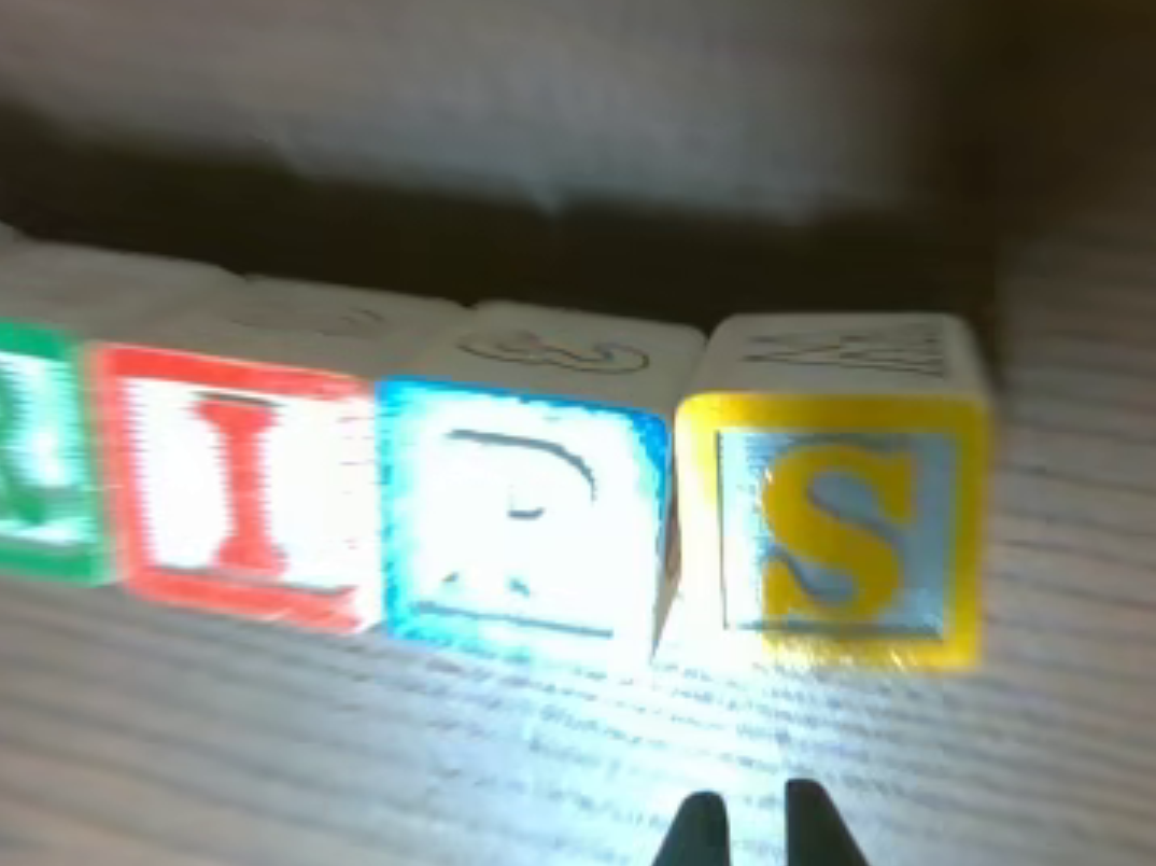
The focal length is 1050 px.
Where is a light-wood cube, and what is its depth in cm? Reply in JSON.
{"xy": [524, 415], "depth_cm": 10.2}
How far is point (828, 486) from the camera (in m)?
0.10
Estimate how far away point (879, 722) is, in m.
0.15
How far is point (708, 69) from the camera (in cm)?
11.6
